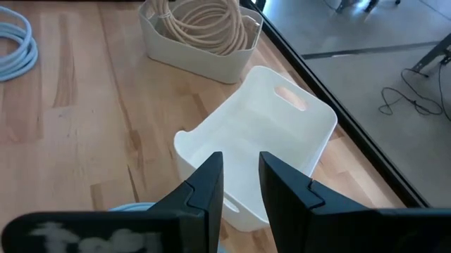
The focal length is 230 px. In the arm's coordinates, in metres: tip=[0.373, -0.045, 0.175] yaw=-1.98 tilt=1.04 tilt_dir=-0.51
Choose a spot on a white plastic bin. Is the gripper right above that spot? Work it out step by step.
White plastic bin: at (256, 124)
Going straight down, the gripper lands at: (206, 245)
Gap right in the picture ≈ 0.070 m
Gap up in the picture ≈ 0.178 m
Picture right, in the arm's axes = (cos(yaw), sin(yaw)) = (cos(-1.98), sin(-1.98)) = (-0.398, -0.917)
Picture up, in the arm's axes = (-sin(yaw), cos(yaw)) = (0.917, -0.398)
Move = gap right × picture right + gap up × picture up = 0.070 × (-0.398, -0.917) + 0.178 × (0.917, -0.398) = (0.135, -0.135) m
New position = tip + move = (0.373, -0.045) + (0.135, -0.135) = (0.508, -0.180) m
Distance to move = √(0.135² + (-0.135)²) = 0.191 m
Lined up (within 0.02 m)? 0.191 ≥ 0.02, so no
